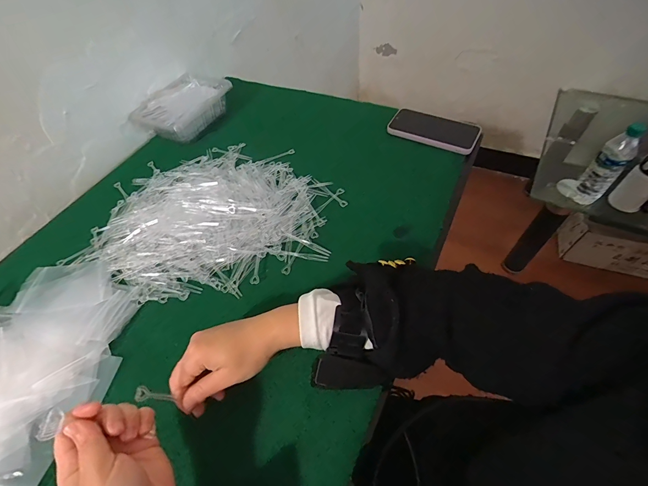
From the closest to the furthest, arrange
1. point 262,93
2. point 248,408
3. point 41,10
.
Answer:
point 248,408, point 41,10, point 262,93

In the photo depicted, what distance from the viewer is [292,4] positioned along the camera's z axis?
3.134ft

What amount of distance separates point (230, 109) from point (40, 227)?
48.4 centimetres

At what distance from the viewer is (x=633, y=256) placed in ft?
3.466

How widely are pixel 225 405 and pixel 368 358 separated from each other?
162 mm

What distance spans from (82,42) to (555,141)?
50.36 inches

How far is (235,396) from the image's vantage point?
1.147ft

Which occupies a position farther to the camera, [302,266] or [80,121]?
[80,121]

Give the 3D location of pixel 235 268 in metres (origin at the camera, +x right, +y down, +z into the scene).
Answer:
(-0.124, 0.035, 0.446)

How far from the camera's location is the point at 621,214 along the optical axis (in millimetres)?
827

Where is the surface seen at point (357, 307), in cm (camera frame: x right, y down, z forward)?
(3.5, 6.8, 33.5)

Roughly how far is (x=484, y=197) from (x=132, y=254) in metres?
1.360

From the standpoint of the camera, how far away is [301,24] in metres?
0.986

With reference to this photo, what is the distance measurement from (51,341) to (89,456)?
0.224 m

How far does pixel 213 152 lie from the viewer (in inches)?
23.98

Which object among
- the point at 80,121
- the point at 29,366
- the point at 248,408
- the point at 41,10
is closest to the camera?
the point at 248,408

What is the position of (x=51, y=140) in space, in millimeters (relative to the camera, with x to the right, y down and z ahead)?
(-440, -166, 511)

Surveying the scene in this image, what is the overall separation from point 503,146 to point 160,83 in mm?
1407

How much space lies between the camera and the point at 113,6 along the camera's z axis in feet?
1.757

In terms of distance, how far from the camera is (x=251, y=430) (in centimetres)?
32.9

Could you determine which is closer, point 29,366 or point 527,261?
point 29,366

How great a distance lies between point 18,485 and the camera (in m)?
0.313
